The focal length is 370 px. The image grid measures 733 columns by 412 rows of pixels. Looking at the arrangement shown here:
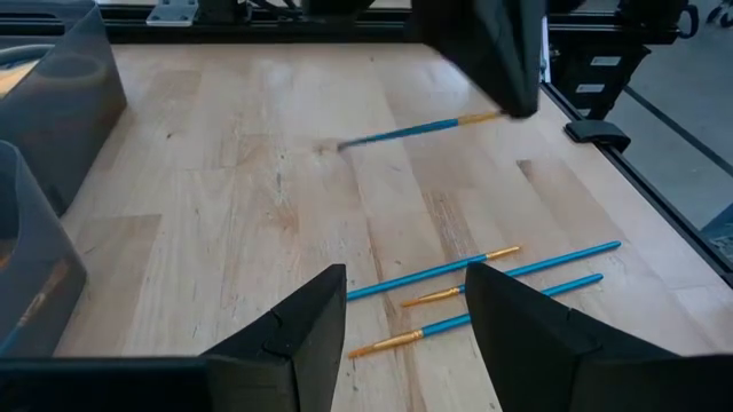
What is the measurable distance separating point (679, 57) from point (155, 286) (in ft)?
10.96

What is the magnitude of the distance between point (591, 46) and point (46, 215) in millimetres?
626

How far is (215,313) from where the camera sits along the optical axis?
8.18 inches

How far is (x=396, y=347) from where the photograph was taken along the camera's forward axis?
0.658ft

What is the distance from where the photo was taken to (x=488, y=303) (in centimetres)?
8.9

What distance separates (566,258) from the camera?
249 millimetres

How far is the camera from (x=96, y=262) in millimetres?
225

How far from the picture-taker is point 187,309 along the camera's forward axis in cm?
20.8

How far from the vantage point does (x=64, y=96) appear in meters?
0.25

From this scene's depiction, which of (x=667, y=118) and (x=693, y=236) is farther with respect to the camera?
(x=667, y=118)

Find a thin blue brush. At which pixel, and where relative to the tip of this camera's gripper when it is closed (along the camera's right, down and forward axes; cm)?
(418,129), offset (3.6, -9.4, 23.7)

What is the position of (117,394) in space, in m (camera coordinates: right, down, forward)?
(-0.025, 0.018, 0.036)

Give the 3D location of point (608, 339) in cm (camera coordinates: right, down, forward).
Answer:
(4.0, 2.2, 6.1)

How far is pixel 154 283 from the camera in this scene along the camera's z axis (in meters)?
0.22

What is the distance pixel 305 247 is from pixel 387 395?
0.10 m

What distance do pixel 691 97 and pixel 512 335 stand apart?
277.2cm

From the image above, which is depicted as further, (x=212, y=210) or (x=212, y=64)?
(x=212, y=64)
